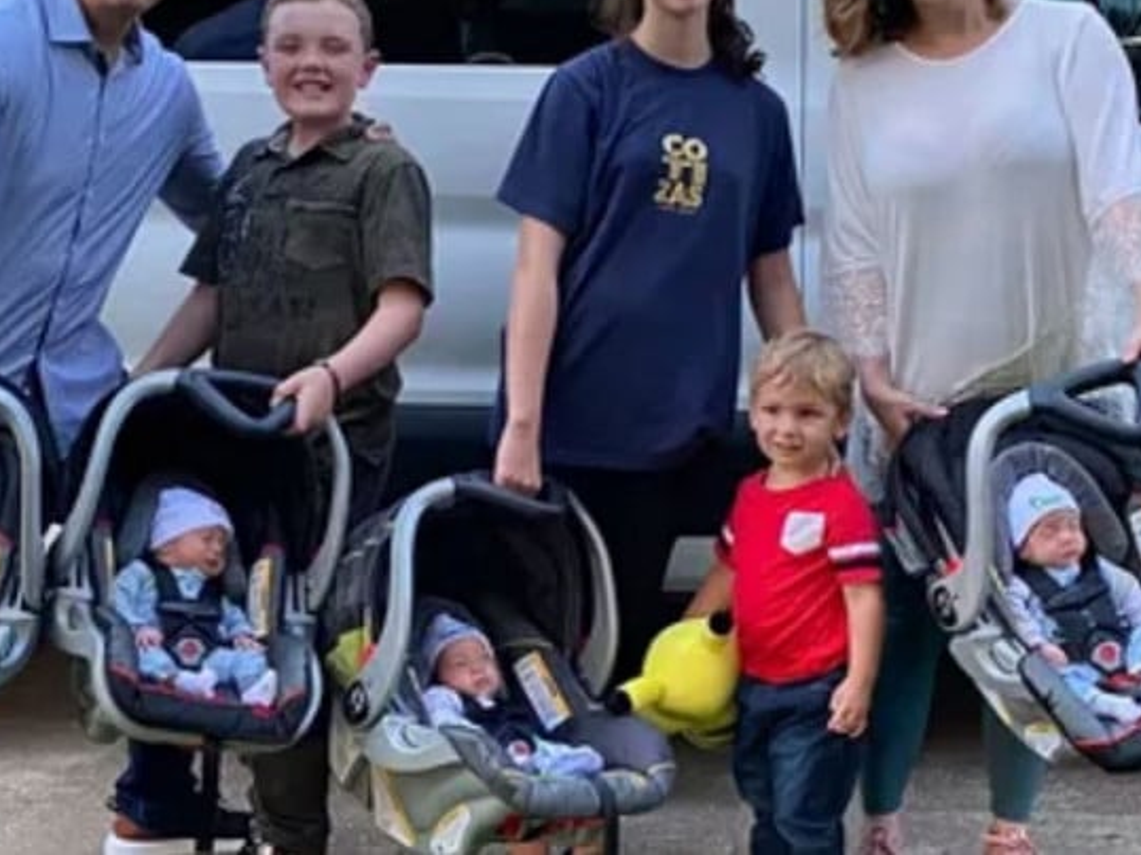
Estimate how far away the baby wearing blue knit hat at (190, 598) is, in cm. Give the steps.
Edges: (179, 486), (242, 704)
Actual size ≈ 35.0 cm
Size in the image = √((242 - 179)² + (704 - 486)²) = 227 px
Focal length ≈ 2020 px
Distance = focal length · actual size / size in the image = 2020 · 35.0 / 227 = 311.5 cm
